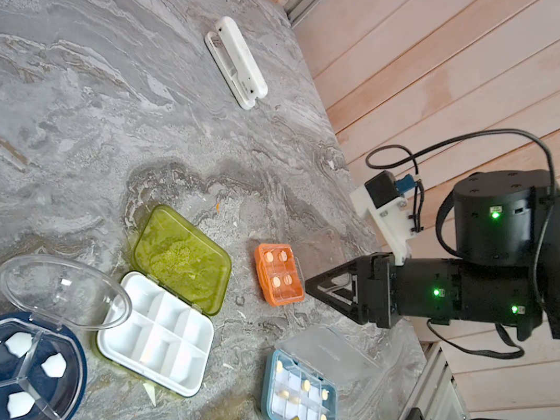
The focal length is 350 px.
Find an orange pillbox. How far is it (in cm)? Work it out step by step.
Pixel: (279, 277)
Opposite edges: (268, 244), (288, 303)
Span in pixels = sqrt((288 - 268)**2 + (303 - 244)**2) = 62 px
Real span ~ 6.9 cm
Distance from the camera = focal length * real span / span in pixels = 350 * 6.9 / 62 = 39.0 cm
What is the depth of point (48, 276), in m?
0.247
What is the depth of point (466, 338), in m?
0.703
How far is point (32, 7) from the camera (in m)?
0.303
